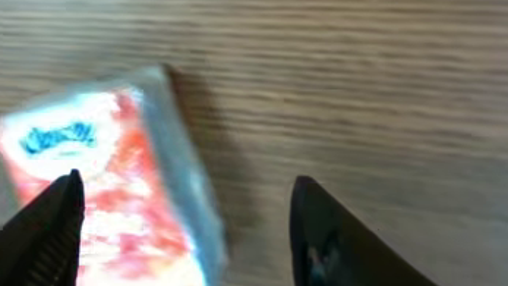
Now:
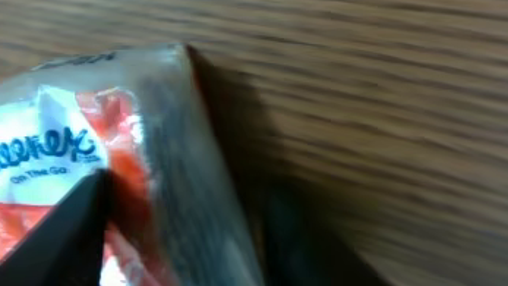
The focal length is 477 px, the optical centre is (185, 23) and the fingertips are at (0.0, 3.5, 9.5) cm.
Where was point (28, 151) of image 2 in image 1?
[61, 137]
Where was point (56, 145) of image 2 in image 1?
[80, 133]
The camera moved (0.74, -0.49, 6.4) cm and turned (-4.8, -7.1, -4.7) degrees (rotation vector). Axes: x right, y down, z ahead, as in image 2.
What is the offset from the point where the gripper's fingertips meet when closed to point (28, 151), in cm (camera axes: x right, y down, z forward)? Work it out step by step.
In image 1: (61, 137)
Lens distortion: small
Without the rotation = (61, 137) rotated by (4.8, 7.1, 4.7) degrees = (117, 86)
Disparity in x = 117 - 28 = 89 px
Pixels from centre = 117 - 185 = -68 px
Depth = (focal length * move right - pixels from centre * move ahead) / disparity = (477 * 0.74 - (-68) * 6.4) / 89 = (352.98 - (-435.2)) / 89 = 788.18 / 89 = 8.9 cm
Right of the camera = (x - centre x) * depth / focal length = (28 - 185) * 8.9 / 477 = -2.9 cm
Down from the camera = (y - centre y) * depth / focal length = (151 - 23) * 8.9 / 477 = 2.4 cm
Offset = (right, down, depth) - fingertips = (-2.9, 2.4, 8.9) - (0.0, 3.5, 9.5) = (-2.9, -1.1, -0.6) cm
Would the fingertips close on that exact spot? maybe
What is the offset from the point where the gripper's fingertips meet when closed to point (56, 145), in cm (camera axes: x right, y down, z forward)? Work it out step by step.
In image 1: (80, 133)
Lens distortion: small
Without the rotation = (80, 133) rotated by (4.8, 7.1, 4.7) degrees = (135, 84)
Disparity in x = 135 - 56 = 79 px
Pixels from centre = 135 - 185 = -50 px
Depth = (focal length * move right - pixels from centre * move ahead) / disparity = (477 * 0.74 - (-50) * 6.4) / 79 = (352.98 - (-320)) / 79 = 672.98 / 79 = 8.5 cm
Right of the camera = (x - centre x) * depth / focal length = (56 - 185) * 8.5 / 477 = -2.3 cm
Down from the camera = (y - centre y) * depth / focal length = (145 - 23) * 8.5 / 477 = 2.2 cm
Offset = (right, down, depth) - fingertips = (-2.3, 2.2, 8.5) - (0.0, 3.5, 9.5) = (-2.3, -1.3, -1.0) cm
Would the fingertips close on that exact spot? maybe
